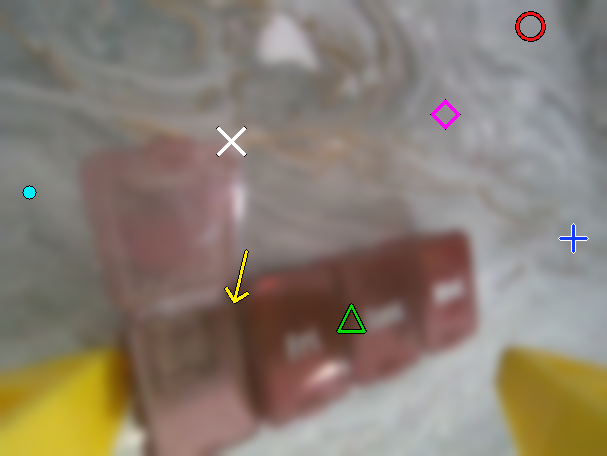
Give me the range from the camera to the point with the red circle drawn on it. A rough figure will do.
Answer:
0.19 m
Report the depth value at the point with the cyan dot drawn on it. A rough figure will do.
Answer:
0.09 m
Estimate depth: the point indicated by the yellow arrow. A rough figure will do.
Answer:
0.10 m
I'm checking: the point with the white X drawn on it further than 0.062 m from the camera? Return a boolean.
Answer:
true
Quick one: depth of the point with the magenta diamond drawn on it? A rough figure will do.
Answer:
0.16 m
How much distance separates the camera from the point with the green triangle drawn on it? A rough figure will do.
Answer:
0.11 m
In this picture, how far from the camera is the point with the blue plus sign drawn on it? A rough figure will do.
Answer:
0.21 m
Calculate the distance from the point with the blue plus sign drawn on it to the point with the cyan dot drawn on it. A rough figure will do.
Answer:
0.25 m
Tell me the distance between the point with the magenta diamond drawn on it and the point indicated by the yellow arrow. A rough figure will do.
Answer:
0.12 m
